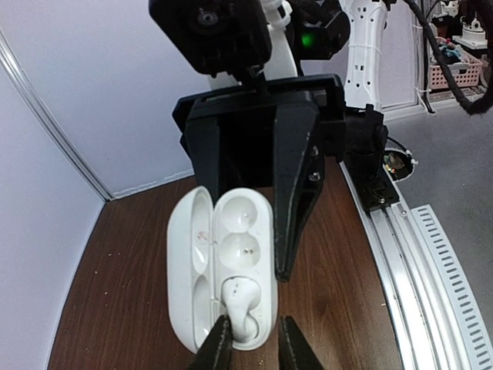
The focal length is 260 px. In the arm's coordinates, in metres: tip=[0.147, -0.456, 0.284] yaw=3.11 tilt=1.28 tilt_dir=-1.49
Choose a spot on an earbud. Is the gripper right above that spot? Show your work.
Earbud: at (240, 296)
Where the gripper would land: (256, 327)
Gap right in the image ~ 0.000 m
Gap up in the image ~ 0.008 m
Image right, in the arm's axes = (cos(yaw), sin(yaw)) = (cos(3.11), sin(3.11)) = (-1.000, 0.032)
Image up, in the arm's axes = (-sin(yaw), cos(yaw)) = (-0.032, -1.000)
Move = gap right * image right + gap up * image up = 0.000 * (-1.000, 0.032) + 0.008 * (-0.032, -1.000) = (0.000, -0.008) m
Goal = tip + move = (0.147, -0.456) + (0.000, -0.008) = (0.147, -0.464) m
Length of the move = sqrt(0.000**2 + (-0.008)**2) = 0.008 m
Lined up (within 0.02 m)? 0.008 < 0.02, so yes
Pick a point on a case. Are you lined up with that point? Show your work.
Case: at (221, 243)
Where the gripper would land: (256, 327)
Gap right in the image ~ -0.006 m
Gap up in the image ~ 0.027 m
Image right, in the arm's axes = (cos(yaw), sin(yaw)) = (cos(3.11), sin(3.11)) = (-1.000, 0.032)
Image up, in the arm's axes = (-sin(yaw), cos(yaw)) = (-0.032, -1.000)
Move = gap right * image right + gap up * image up = -0.006 * (-1.000, 0.032) + 0.027 * (-0.032, -1.000) = (0.005, -0.027) m
Goal = tip + move = (0.147, -0.456) + (0.005, -0.027) = (0.152, -0.483) m
Length of the move = sqrt(0.005**2 + (-0.027)**2) = 0.027 m
Lined up (within 0.02 m)? 0.027 >= 0.02, so no
